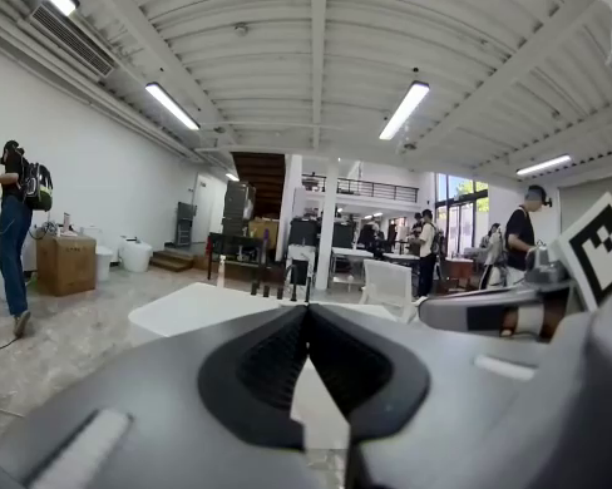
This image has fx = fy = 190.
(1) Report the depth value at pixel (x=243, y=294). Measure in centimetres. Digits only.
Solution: 136.4
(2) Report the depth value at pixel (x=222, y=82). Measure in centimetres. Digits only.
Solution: 174.3
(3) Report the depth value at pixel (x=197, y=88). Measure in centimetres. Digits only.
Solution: 176.4
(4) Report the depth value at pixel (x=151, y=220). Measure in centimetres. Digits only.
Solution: 322.7
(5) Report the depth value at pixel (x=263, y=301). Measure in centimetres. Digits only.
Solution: 131.4
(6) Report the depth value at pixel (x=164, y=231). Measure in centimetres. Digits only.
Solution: 370.9
